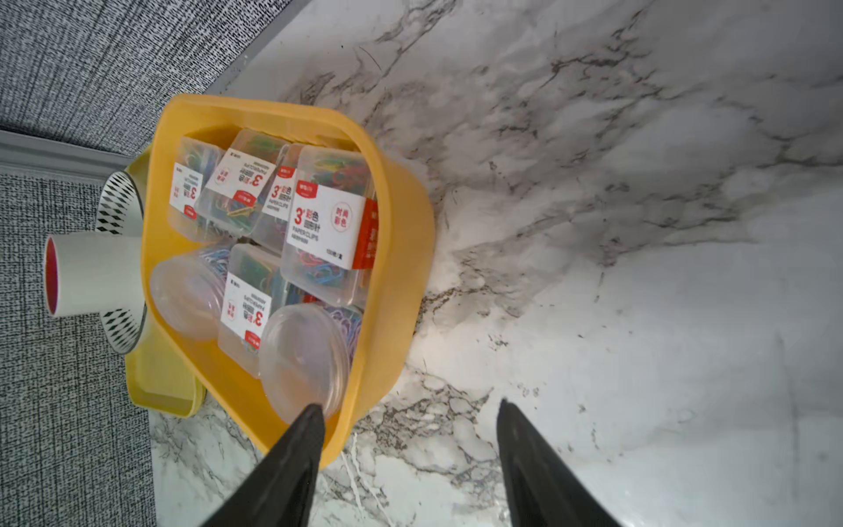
**Along the horizontal axis, is the yellow tray at <206, 117> left of the end effector? True or false?**
True

**To line up with the red-lined white cup at <92, 262>, does the gripper go right or left?**
Left

**Which vertical direction in the frame gets the red-lined white cup at <92, 262> over to the yellow tray at <206, 117>?**
Up

**Would the gripper's fingertips pass the yellow tray at <206, 117> on a forward move of 7.3 cm? True or false?**
False

